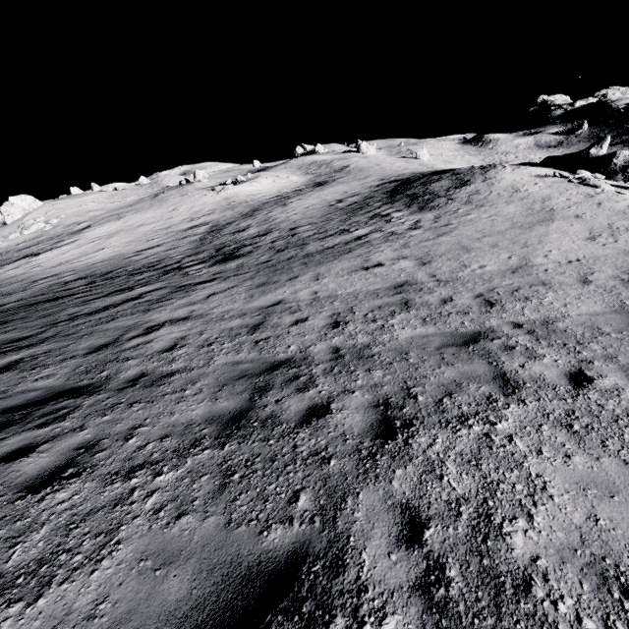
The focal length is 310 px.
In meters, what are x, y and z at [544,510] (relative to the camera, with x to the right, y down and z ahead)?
(2.09, 1.77, 2.85)

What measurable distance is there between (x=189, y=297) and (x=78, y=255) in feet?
71.8

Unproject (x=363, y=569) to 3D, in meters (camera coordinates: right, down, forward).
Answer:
(0.38, 1.98, 2.44)

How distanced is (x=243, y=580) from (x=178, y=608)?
477 mm

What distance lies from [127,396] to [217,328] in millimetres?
3247

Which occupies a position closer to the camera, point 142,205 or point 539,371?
point 539,371

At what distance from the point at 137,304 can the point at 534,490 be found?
12796 millimetres

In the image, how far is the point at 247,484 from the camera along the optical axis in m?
3.41

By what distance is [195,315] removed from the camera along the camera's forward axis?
9.95 metres

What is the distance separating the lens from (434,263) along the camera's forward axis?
1178 cm

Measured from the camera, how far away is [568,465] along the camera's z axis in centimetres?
332

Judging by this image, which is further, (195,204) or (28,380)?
(195,204)

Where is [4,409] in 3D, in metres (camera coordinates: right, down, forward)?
(-5.59, 1.71, 5.67)

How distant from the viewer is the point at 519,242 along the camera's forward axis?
1266cm

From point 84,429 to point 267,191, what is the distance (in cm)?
4010

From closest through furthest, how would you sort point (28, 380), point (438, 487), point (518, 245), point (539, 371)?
point (438, 487) → point (539, 371) → point (28, 380) → point (518, 245)

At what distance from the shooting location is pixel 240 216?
3050cm

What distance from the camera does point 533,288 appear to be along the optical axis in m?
8.85

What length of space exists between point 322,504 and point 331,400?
1.88 m

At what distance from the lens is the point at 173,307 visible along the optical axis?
36.2 ft

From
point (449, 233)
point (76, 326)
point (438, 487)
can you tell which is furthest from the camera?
point (449, 233)

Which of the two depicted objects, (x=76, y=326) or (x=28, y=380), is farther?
(x=76, y=326)

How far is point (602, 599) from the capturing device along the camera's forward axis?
2.21 meters
